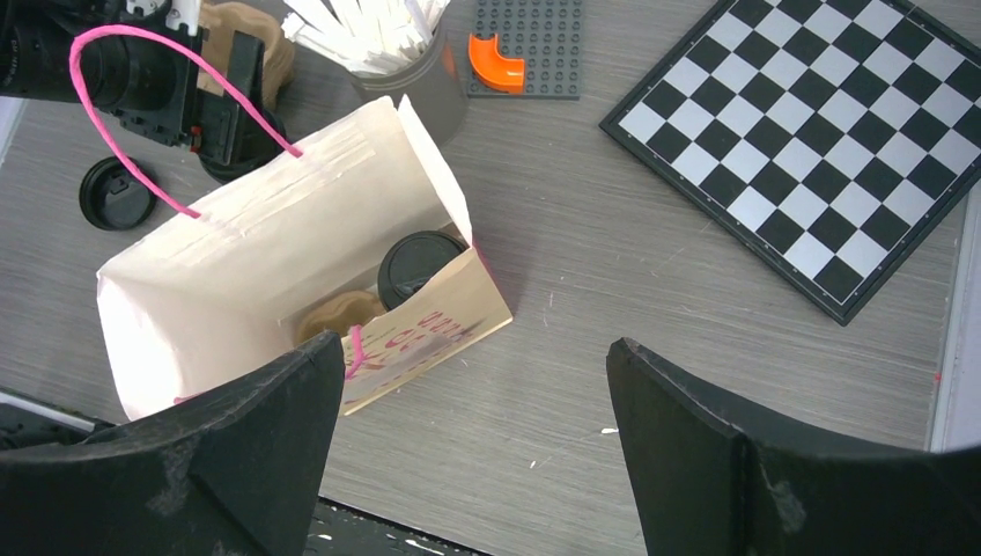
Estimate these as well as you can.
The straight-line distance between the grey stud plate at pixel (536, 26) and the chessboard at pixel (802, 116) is 0.305m.
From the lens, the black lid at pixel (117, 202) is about 0.602m away.
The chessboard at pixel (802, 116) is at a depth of 0.516m.
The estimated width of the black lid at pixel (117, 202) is 0.090m.
